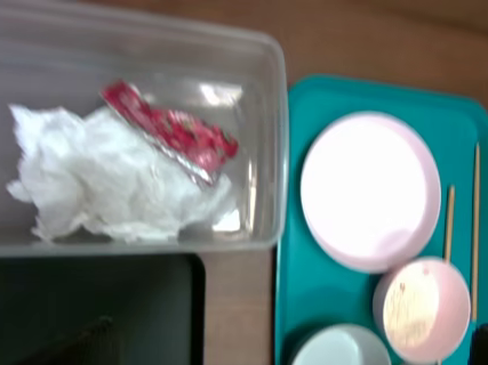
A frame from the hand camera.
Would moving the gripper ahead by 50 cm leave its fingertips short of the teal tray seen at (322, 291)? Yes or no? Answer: no
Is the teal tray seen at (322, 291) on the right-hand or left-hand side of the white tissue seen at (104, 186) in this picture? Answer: right
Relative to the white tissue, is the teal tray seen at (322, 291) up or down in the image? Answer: down
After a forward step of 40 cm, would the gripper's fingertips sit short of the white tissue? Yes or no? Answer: no
